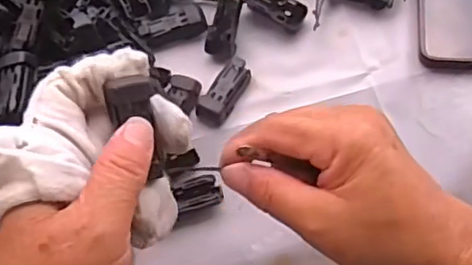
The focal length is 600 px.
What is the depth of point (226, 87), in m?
0.411
